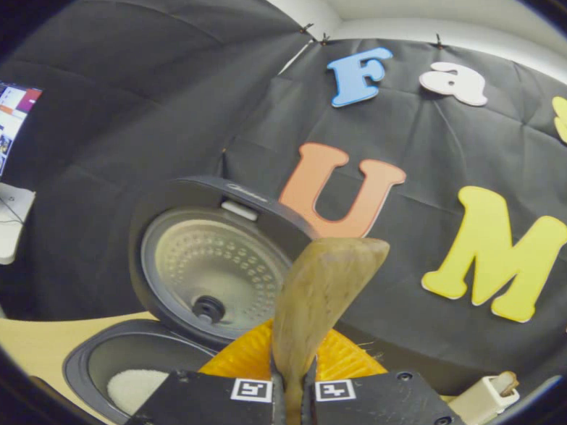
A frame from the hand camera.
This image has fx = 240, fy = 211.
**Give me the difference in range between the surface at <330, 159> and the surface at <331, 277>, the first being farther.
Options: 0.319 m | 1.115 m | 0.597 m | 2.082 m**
0.597 m

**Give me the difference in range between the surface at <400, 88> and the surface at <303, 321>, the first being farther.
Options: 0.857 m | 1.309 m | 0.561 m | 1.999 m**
0.561 m

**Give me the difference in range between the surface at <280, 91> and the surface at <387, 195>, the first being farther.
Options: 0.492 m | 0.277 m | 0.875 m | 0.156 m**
0.277 m

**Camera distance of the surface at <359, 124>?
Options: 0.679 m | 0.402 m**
0.679 m

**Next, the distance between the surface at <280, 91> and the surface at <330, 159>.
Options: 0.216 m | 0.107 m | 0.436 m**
0.436 m

